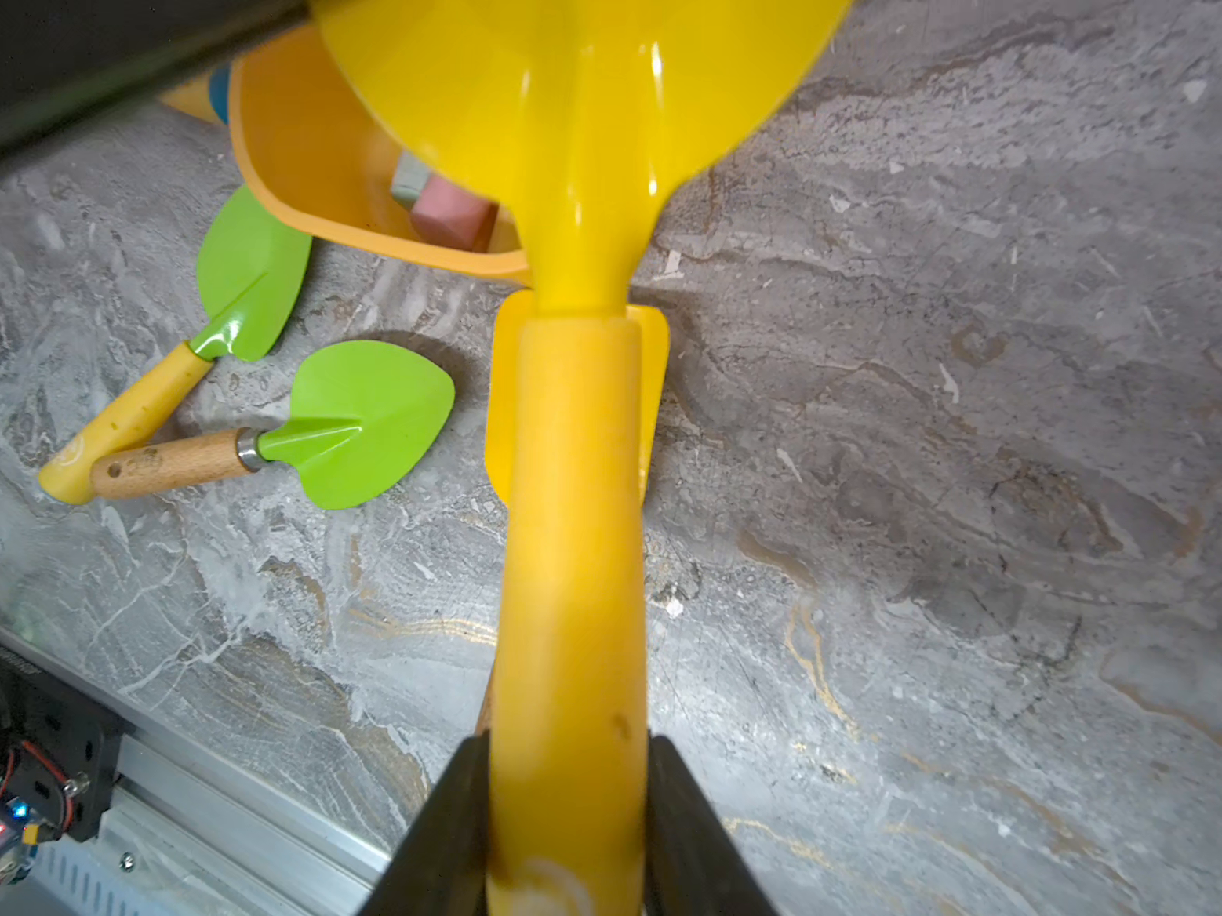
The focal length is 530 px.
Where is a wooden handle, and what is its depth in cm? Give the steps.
Pixel: (154, 468)
Opposite edges: (90, 482), (237, 452)
Apparent size = sqrt((237 - 90)^2 + (482 - 452)^2) = 150 px
Physical size ≈ 7.7 cm
Depth = focal length * physical size / apparent size = 530 * 7.7 / 150 = 27.2 cm
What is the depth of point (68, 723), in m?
0.31
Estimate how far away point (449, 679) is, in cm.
23.7
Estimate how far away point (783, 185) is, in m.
0.19
